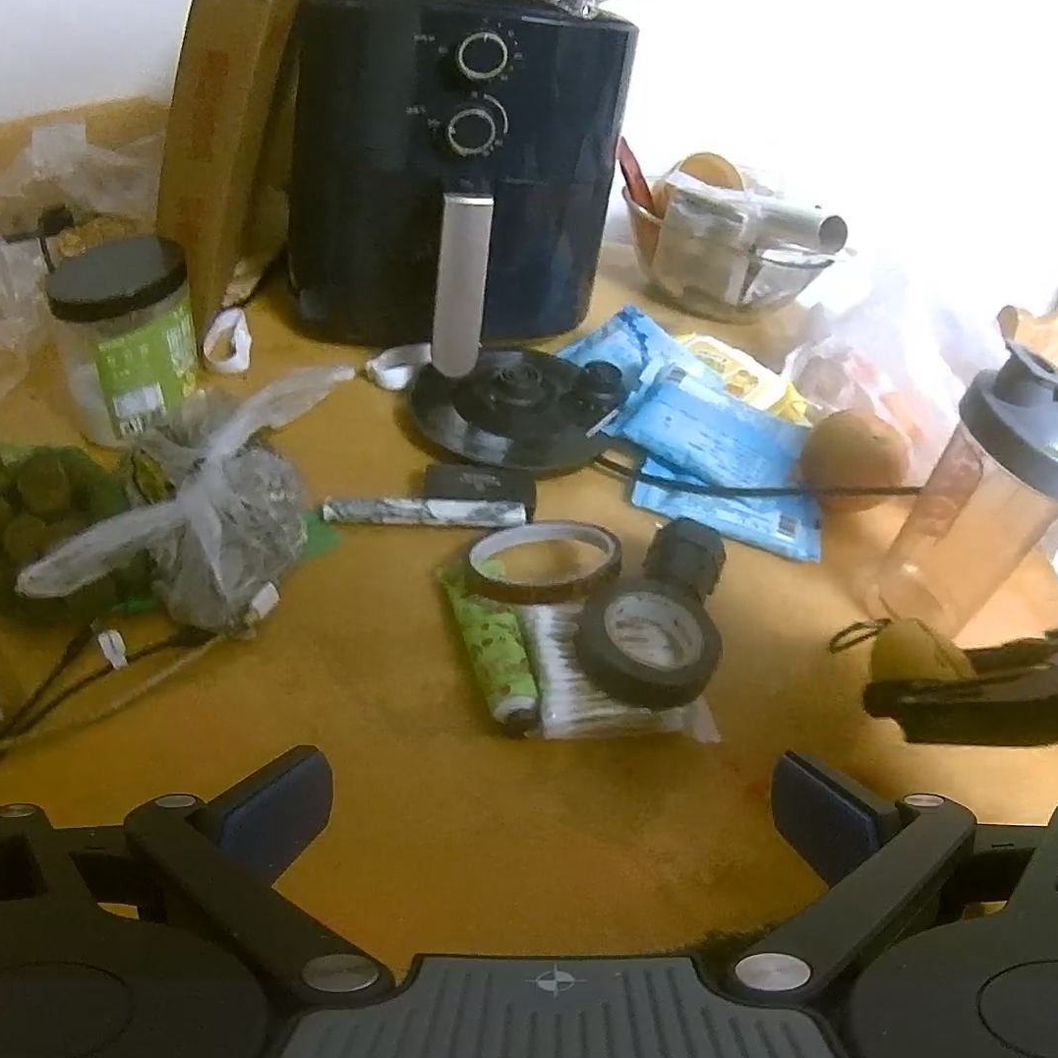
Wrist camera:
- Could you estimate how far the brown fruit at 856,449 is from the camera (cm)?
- 38.1 centimeters
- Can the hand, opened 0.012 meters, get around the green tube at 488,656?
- no
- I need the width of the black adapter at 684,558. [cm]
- 3.5 centimeters
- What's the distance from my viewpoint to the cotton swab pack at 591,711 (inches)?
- 11.1 inches
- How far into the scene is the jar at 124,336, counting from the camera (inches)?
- 11.4 inches
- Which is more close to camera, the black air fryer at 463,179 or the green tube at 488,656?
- the green tube
